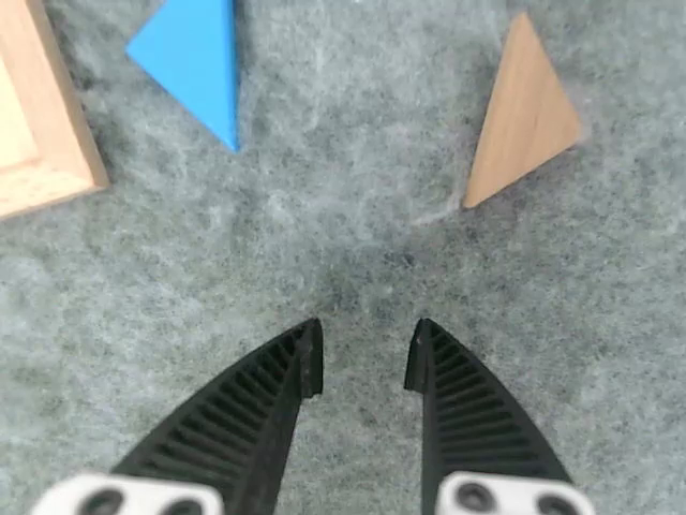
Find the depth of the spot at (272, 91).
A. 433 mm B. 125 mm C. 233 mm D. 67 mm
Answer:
B. 125 mm
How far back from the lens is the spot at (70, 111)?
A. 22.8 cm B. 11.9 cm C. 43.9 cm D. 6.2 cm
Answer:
B. 11.9 cm
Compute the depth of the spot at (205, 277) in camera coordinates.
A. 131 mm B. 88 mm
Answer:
A. 131 mm
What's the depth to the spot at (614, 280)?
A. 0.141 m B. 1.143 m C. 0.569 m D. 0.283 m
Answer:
A. 0.141 m
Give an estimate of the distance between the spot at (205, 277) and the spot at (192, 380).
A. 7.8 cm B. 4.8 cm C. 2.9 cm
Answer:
C. 2.9 cm
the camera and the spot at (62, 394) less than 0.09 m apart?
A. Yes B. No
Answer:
B. No
